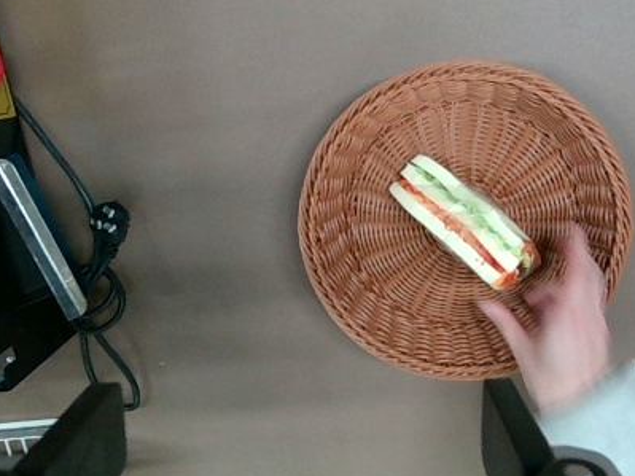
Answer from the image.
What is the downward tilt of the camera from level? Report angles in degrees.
70

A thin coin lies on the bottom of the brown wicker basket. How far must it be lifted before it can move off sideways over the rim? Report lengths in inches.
1.9

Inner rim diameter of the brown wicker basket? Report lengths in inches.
10.6

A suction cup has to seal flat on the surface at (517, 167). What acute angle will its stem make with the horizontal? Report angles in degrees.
88

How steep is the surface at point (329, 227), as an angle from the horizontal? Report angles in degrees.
58

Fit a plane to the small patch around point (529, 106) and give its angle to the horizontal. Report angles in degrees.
59

